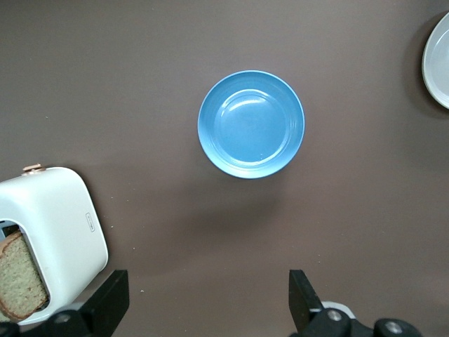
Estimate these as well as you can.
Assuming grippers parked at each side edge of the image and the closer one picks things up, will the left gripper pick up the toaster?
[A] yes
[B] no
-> A
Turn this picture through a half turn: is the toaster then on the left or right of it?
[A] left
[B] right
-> B
